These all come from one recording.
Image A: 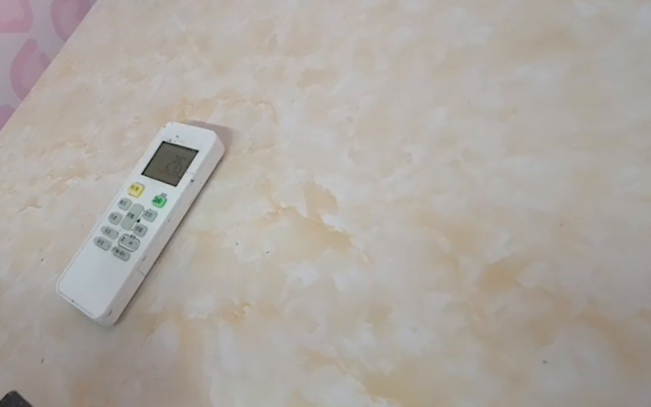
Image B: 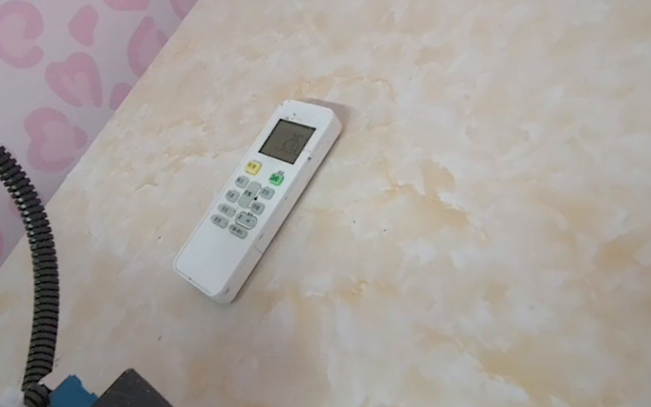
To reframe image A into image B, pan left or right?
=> Left.
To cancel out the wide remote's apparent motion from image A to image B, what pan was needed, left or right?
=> Right.
